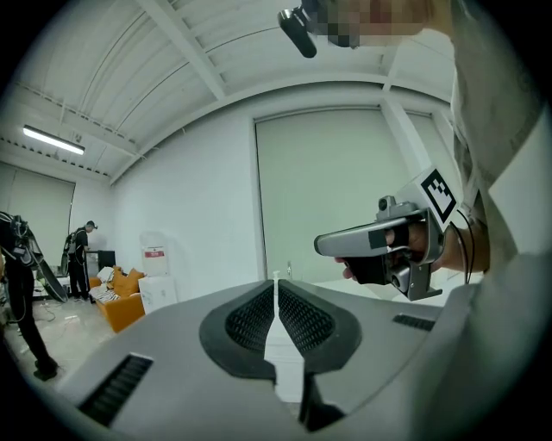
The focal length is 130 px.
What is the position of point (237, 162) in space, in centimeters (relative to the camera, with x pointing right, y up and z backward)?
(-37.0, 55.3, -118.1)

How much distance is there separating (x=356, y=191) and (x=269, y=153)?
955 mm

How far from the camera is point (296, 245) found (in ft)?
3.769

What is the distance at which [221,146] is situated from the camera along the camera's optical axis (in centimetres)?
125.4

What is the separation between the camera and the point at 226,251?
109.7cm

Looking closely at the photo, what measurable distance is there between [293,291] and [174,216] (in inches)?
66.07

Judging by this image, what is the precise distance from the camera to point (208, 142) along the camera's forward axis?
130.8 centimetres

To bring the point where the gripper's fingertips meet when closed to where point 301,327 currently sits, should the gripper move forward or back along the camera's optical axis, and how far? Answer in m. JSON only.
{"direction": "back", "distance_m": 0.040}

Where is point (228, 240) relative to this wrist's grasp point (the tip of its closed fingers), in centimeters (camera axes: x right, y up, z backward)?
(-41.9, -13.6, -99.2)

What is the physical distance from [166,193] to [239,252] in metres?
1.276

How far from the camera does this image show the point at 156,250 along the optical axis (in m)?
1.048

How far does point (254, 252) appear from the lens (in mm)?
1042

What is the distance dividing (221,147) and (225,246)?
3.422 ft

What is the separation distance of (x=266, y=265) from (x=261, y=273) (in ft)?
0.336

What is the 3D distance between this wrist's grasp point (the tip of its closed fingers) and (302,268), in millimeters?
1100

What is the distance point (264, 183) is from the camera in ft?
4.190

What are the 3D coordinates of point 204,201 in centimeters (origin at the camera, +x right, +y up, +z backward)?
(-71.1, 18.2, -120.8)

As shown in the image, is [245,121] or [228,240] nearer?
[228,240]

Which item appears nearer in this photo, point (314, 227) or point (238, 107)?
point (314, 227)

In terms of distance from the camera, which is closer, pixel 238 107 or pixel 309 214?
pixel 309 214

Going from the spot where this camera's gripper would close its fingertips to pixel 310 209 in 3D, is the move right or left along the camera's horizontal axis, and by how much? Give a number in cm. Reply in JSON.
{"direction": "right", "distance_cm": 30.2}

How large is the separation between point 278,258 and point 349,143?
137.8 centimetres

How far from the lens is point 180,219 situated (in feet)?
4.128

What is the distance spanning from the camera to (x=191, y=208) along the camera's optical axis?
1234 mm

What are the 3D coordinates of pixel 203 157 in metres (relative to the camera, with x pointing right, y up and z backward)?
(-0.813, 0.705, -1.290)
